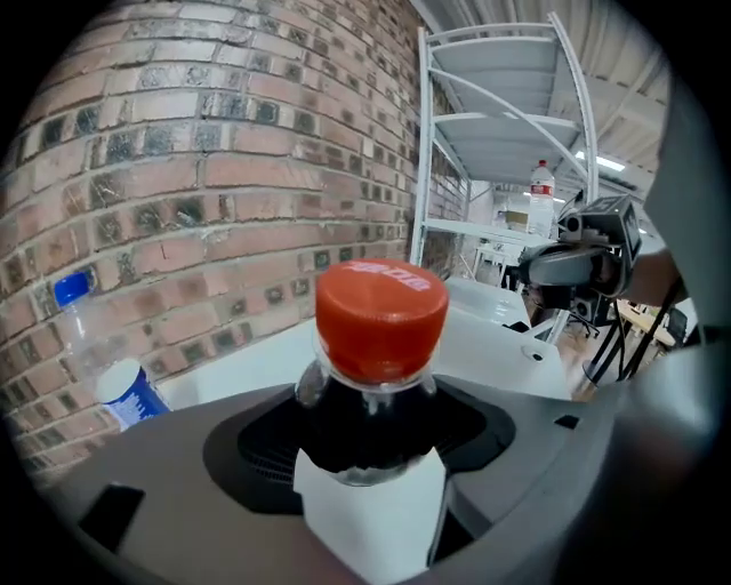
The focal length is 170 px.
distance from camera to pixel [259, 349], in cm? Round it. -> 32 centimetres.
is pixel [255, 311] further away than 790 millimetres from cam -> No.
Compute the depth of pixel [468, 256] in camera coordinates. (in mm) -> 2179 millimetres.
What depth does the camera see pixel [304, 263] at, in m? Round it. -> 0.38 metres.
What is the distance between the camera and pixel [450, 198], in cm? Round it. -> 102 centimetres.
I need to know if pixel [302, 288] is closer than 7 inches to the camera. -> No.
